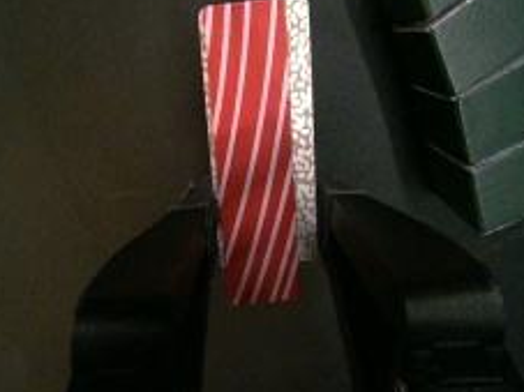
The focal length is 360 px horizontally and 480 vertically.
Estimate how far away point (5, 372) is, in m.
0.182
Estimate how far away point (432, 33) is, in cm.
13.0
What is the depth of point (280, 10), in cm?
11.0
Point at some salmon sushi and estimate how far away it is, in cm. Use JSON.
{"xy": [259, 141], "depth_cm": 11.6}
